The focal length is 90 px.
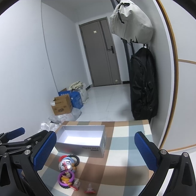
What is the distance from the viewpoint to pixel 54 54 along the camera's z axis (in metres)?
1.411

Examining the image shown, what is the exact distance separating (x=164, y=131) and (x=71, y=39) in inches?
97.79

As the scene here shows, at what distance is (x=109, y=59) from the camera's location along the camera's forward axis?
2.410m

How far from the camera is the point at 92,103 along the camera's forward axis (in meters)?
1.739

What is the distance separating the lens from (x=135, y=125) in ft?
1.184

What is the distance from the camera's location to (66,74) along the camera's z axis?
5.723ft

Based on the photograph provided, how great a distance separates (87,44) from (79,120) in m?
2.177

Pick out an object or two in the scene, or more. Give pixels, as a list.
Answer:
- purple ring bracelet (66, 177)

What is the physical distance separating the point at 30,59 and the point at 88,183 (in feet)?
4.559

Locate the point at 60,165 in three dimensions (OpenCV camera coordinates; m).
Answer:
(-0.118, 0.211, 0.219)

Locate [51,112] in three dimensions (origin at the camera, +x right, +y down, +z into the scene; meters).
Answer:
(-0.712, 0.219, 1.289)

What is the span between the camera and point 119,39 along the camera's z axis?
2.096 m

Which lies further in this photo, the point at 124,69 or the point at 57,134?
the point at 124,69

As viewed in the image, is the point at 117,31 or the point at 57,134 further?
the point at 117,31

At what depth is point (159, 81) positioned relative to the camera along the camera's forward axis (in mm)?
414

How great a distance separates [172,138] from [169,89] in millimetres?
309

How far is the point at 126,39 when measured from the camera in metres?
0.426

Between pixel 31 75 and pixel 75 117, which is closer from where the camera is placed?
pixel 31 75
